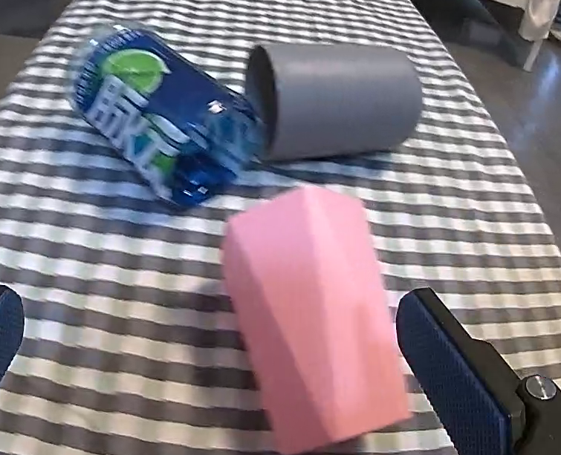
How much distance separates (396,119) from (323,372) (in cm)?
17.5

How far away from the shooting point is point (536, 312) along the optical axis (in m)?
0.242

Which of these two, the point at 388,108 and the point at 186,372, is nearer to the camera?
the point at 186,372

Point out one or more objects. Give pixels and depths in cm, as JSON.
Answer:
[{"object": "pink faceted cup", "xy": [314, 320], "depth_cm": 15.8}, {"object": "grey cup", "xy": [336, 113], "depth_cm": 25.2}, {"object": "blue bottle", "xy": [157, 119], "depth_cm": 20.5}, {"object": "checked tablecloth", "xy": [108, 292], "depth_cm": 20.5}]

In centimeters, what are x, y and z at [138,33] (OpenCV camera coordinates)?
(-7.9, -11.0, 23.5)

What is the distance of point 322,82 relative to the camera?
243mm

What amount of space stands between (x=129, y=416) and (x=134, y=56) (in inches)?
7.12

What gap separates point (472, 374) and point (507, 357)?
167mm

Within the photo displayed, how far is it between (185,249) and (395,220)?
125 mm

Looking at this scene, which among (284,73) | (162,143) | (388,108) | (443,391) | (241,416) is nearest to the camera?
(443,391)

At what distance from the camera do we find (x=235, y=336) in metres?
0.205

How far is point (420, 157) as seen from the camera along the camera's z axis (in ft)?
1.025

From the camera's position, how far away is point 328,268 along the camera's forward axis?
0.164 metres

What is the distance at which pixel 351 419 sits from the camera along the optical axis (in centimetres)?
14.4

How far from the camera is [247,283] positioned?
17.4cm

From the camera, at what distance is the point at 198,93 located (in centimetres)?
21.4

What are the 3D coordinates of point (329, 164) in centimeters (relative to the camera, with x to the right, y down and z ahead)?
(3.2, -4.0, 29.1)

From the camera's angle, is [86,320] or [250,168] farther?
[250,168]
